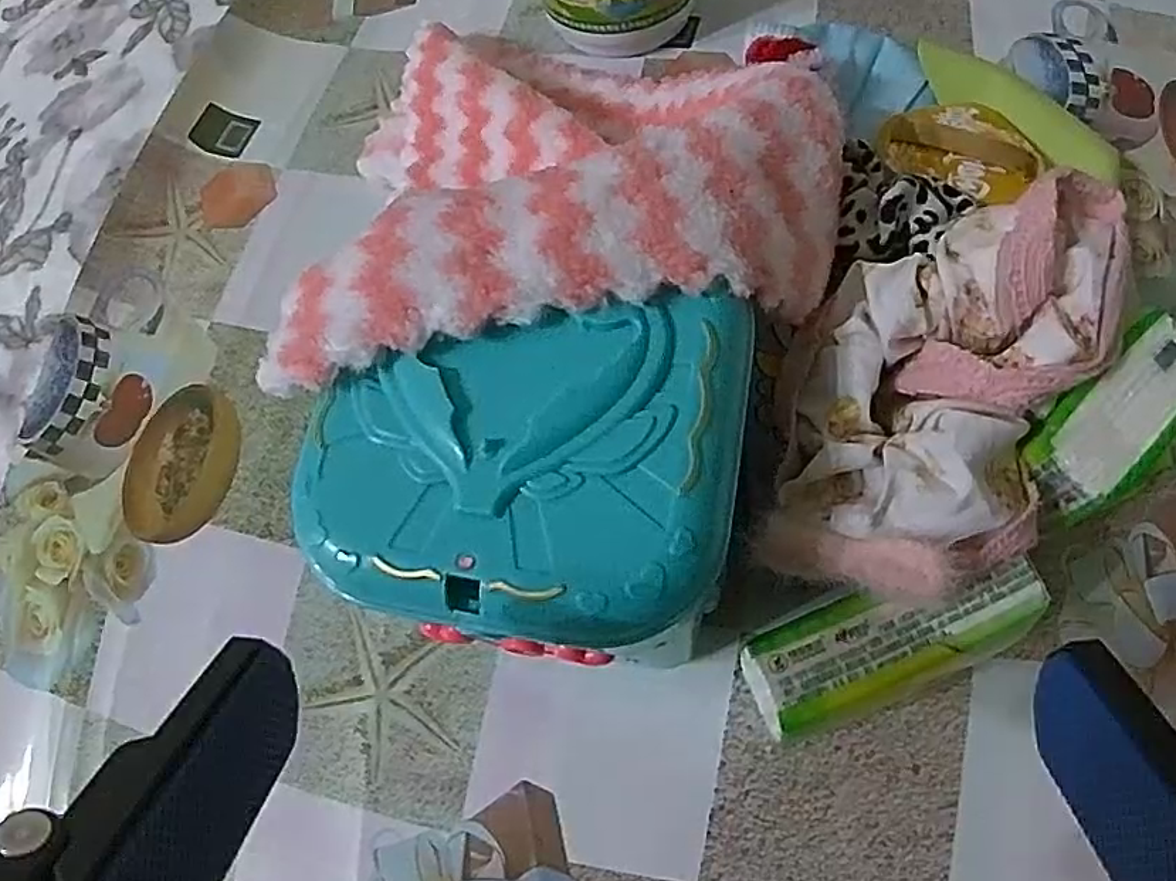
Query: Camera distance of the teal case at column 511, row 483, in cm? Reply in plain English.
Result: In camera coordinates, the teal case at column 511, row 483 has a depth of 14.8cm.
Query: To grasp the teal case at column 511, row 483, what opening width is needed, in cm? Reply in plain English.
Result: Width-wise, the teal case at column 511, row 483 comes in at 5.7cm.
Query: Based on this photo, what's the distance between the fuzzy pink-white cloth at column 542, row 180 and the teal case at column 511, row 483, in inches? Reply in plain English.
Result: Measured in 3D, the distance from the fuzzy pink-white cloth at column 542, row 180 to the teal case at column 511, row 483 is 2.5in.
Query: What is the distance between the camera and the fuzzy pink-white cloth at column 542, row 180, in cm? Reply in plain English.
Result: The camera sees the fuzzy pink-white cloth at column 542, row 180 at a depth of 17.3cm.
